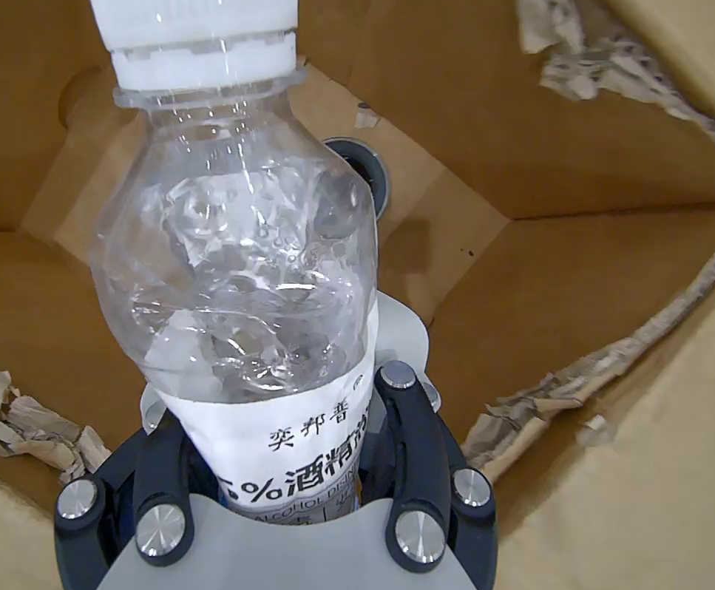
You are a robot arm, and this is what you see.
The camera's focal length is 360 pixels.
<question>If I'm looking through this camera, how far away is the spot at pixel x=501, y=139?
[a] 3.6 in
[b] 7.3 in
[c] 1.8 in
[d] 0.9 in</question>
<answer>[b] 7.3 in</answer>
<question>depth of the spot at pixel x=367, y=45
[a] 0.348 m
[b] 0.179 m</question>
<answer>[b] 0.179 m</answer>
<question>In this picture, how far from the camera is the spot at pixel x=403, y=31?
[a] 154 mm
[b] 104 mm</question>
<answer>[a] 154 mm</answer>
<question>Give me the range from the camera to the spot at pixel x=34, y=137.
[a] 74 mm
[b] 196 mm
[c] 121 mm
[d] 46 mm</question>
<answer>[b] 196 mm</answer>
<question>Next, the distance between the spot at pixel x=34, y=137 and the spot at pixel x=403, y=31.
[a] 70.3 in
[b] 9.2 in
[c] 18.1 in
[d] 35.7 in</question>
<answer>[b] 9.2 in</answer>
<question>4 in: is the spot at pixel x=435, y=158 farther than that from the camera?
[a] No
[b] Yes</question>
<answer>[b] Yes</answer>
